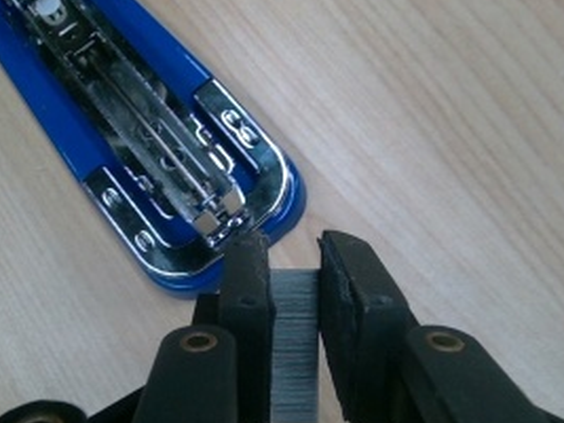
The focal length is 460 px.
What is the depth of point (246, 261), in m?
0.09
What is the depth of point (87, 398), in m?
0.14
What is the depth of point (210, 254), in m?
0.13
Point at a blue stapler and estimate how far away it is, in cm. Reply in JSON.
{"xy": [186, 178], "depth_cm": 12.4}
